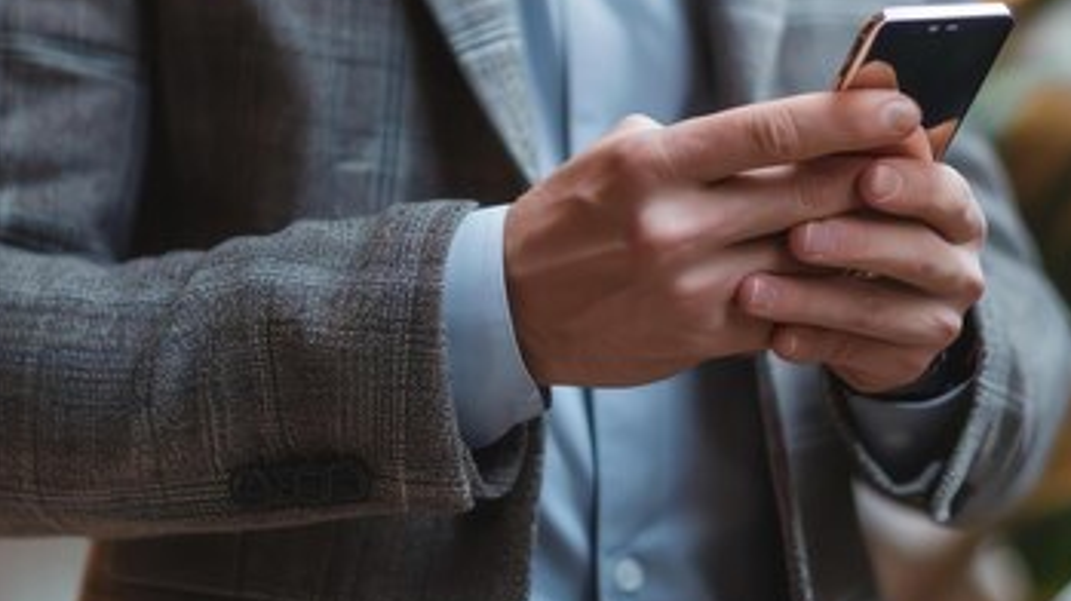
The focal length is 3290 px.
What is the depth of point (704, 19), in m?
1.313
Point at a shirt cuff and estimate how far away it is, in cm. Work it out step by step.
Position in the image: (483, 335)
Edge pixels: (471, 213), (492, 443)
Size in pixels = √((492 - 471)² + (443 - 213)²) = 231 px
Actual size ≈ 8.2 cm
Depth = focal length · actual size / size in pixels = 3290 · 8.2 / 231 = 116.8 cm
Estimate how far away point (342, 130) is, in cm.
125.1
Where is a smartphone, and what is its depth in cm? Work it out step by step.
Position in the image: (931, 59)
Edge pixels: (836, 78), (1008, 38)
Size in pixels = √((1008 - 836)² + (78 - 38)²) = 177 px
Actual size ≈ 6.0 cm
Depth = focal length · actual size / size in pixels = 3290 · 6.0 / 177 = 111.5 cm
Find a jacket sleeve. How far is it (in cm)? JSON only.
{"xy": [1011, 283], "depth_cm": 135.0}
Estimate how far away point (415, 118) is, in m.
1.263
